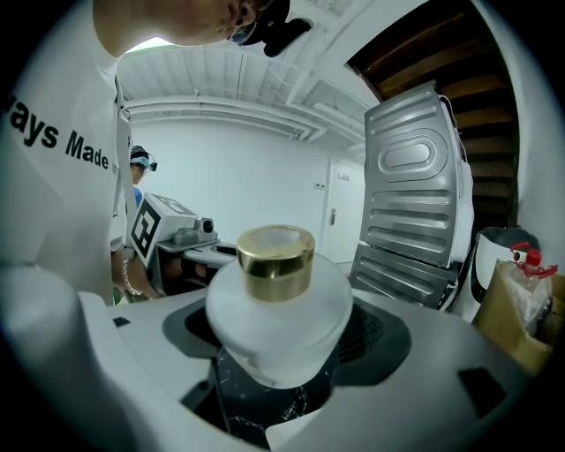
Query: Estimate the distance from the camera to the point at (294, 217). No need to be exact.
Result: 2.2 metres.
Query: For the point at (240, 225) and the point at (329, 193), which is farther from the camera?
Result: The point at (329, 193).
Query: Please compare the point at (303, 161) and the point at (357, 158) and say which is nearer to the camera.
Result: The point at (303, 161).
